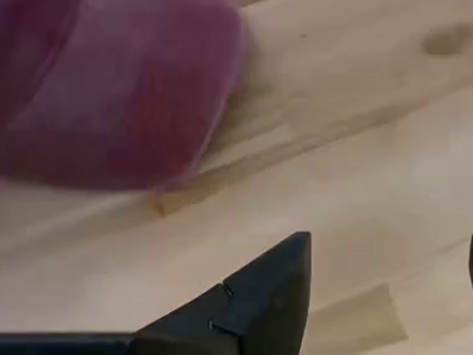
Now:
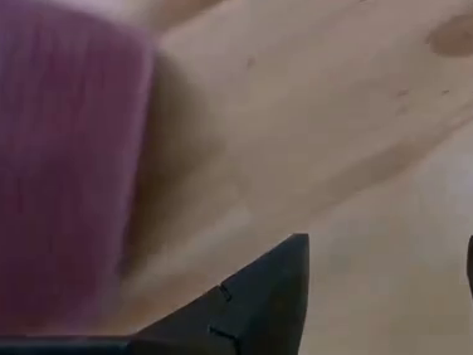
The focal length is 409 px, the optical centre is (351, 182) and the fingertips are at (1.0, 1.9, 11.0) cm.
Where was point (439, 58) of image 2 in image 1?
[426, 56]
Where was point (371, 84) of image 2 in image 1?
[380, 65]
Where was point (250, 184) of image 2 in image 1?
[294, 113]
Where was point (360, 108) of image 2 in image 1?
[371, 78]
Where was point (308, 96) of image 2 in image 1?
[339, 64]
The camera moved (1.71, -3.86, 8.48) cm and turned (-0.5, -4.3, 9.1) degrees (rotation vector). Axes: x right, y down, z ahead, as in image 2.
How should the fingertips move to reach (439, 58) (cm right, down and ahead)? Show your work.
Same point in image 1: (426, 56)
Lens distortion: small
With the camera's turn undone = (426, 56) rotated by (0.5, 4.3, -9.1) degrees = (437, 37)
Shift in y = 37 - 58 = -21 px
Pixels from centre = 37 - 182 = -145 px
Depth = (focal length × move down - pixels from centre × move ahead) / shift = (409 × (-3.86) - (-145) × 8.48) / (-21) = (-1578.74 - (-1229.6)) / (-21) = -349.14 / (-21) = 16.6 cm
Right of the camera = (x - centre x) × depth / focal length = (439 - 351) × 16.6 / 409 = 3.6 cm
Down from the camera = (y - centre y) × depth / focal length = (58 - 182) × 16.6 / 409 = -5.0 cm
Offset = (right, down, depth) - fingertips = (3.6, -5.0, 16.6) - (1.0, 1.9, 11.0) = (2.6, -6.9, 5.6) cm
Would closing now pinch that exact spot? no
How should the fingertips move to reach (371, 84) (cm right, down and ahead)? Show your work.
Same point in image 1: (380, 65)
Lens distortion: small
With the camera's turn undone = (380, 65) rotated by (0.5, 4.3, -9.1) degrees = (392, 55)
Shift in y = 55 - 84 = -29 px
Pixels from centre = 55 - 182 = -127 px
Depth = (focal length × move down - pixels from centre × move ahead) / shift = (409 × (-3.86) - (-127) × 8.48) / (-29) = (-1578.74 - (-1076.96)) / (-29) = -501.78 / (-29) = 17.3 cm
Right of the camera = (x - centre x) × depth / focal length = (371 - 351) × 17.3 / 409 = 0.8 cm
Down from the camera = (y - centre y) × depth / focal length = (84 - 182) × 17.3 / 409 = -4.1 cm
Offset = (right, down, depth) - fingertips = (0.8, -4.1, 17.3) - (1.0, 1.9, 11.0) = (-0.2, -6.0, 6.3) cm
Would closing now pinch that exact spot? no
